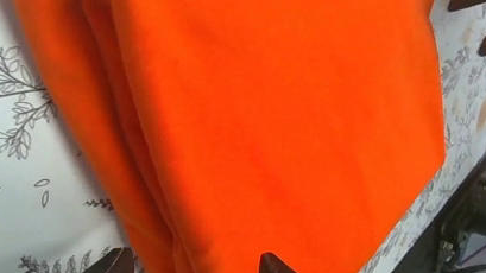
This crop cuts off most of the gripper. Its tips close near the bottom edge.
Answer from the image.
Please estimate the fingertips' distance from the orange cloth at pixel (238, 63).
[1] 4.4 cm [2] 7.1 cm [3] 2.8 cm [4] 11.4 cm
[2] 7.1 cm
